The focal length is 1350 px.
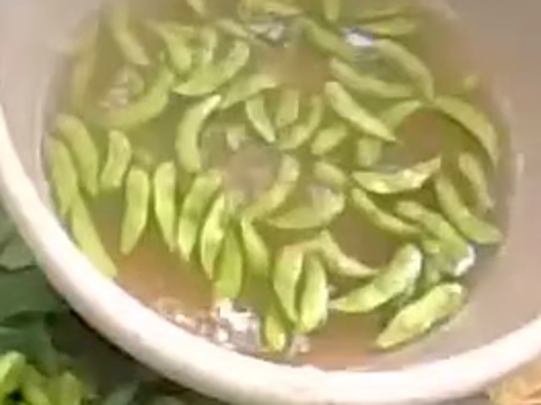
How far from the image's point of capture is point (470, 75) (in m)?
0.80

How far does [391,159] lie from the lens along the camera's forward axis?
790 millimetres

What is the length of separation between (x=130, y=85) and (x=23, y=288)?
0.453 ft

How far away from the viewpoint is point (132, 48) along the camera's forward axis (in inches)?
31.07

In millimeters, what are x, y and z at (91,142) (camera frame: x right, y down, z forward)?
(-101, -33, 760)

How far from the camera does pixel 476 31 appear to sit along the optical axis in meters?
0.79

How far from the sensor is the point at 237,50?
0.80 m

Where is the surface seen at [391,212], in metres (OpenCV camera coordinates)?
(0.066, 0.005, 0.773)

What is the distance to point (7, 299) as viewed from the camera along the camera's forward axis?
2.352 ft

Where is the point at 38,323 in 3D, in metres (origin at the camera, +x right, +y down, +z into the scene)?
(-0.123, 0.065, 0.717)

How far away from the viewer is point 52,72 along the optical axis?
76.3 cm

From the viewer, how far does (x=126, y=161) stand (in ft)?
2.50

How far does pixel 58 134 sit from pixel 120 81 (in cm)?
5.2

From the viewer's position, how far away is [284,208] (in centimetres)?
76.6

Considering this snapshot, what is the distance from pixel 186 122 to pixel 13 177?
0.17 m

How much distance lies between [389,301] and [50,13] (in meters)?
0.24

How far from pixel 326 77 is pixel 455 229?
11.4 centimetres
